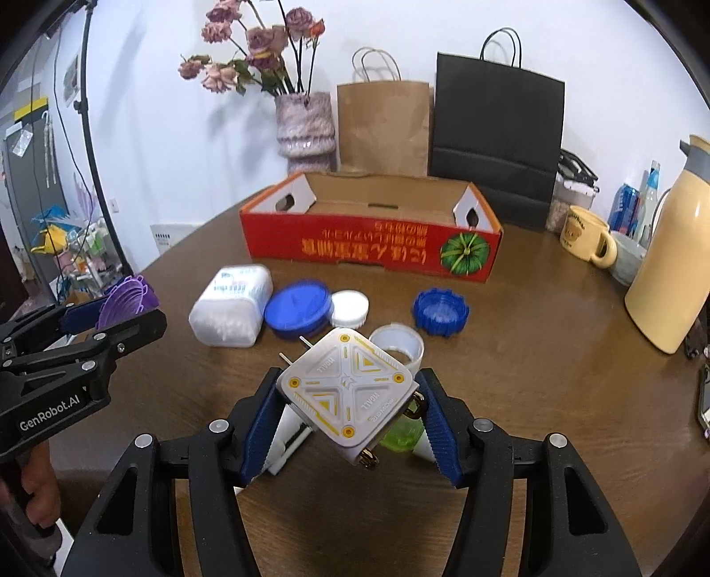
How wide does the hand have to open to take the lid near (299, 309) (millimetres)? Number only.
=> 63
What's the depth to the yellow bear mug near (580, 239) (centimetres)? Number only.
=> 34.9
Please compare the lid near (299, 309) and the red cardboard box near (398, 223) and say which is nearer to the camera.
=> lid
